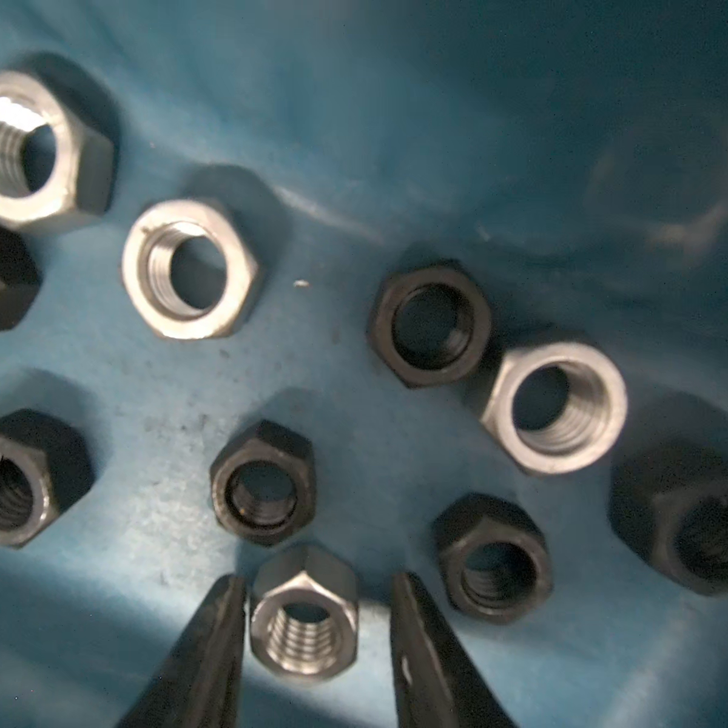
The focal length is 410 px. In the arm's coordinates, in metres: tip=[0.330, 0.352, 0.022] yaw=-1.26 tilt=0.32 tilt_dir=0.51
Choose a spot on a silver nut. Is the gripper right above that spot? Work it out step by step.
Silver nut: at (305, 621)
Going straight down, the gripper lands at: (320, 597)
Offset right in the image ≈ -0.003 m
Offset up in the image ≈ -0.007 m
Image right, in the arm's axes = (cos(yaw), sin(yaw)) = (cos(-1.26), sin(-1.26)) = (0.306, -0.952)
Image up, in the arm's axes = (-sin(yaw), cos(yaw)) = (0.952, 0.306)
Move = offset right · image right + offset up · image up = -0.003 · (0.306, -0.952) + (-0.007) · (0.952, 0.306) = (-0.008, 0.001) m
Goal = tip + move = (0.330, 0.352) + (-0.008, 0.001) = (0.322, 0.353) m
Length of the move = √((-0.008)² + 0.001²) = 0.008 m
Lined up (within 0.02 m)? 0.008 < 0.02, so yes
